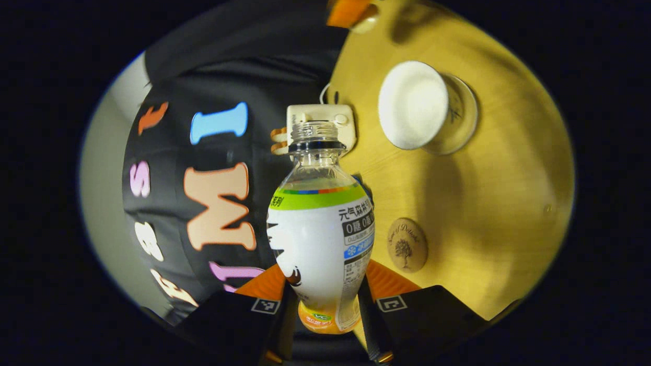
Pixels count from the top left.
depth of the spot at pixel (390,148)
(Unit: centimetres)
~25.3 centimetres.
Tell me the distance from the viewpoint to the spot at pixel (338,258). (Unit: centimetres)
~7.4 centimetres.
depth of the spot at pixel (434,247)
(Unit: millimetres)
~155 millimetres.
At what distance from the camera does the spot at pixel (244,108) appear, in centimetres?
~58.5 centimetres.
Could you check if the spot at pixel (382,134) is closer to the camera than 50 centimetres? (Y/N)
Y.
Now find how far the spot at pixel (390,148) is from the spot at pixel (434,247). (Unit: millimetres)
~181 millimetres.
